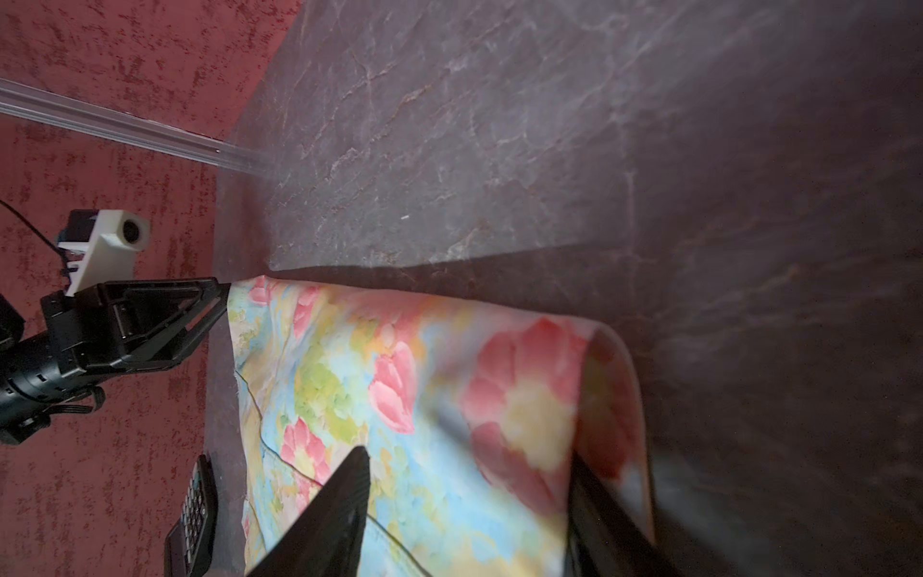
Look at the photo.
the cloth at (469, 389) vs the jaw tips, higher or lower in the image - higher
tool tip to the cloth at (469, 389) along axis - 0.8 cm
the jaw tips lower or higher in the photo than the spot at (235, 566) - higher
